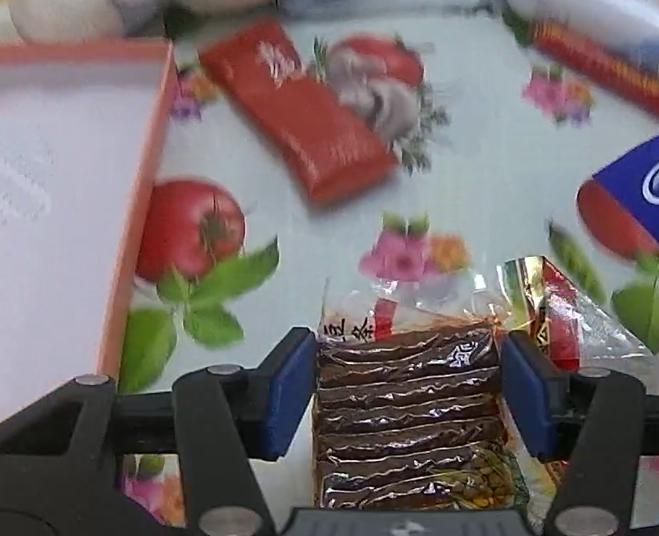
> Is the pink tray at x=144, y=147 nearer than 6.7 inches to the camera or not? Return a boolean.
False
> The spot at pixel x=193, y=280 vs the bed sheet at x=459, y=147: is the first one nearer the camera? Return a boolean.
True
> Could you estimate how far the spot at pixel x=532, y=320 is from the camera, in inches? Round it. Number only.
6
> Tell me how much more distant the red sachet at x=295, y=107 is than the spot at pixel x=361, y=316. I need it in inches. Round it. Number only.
7
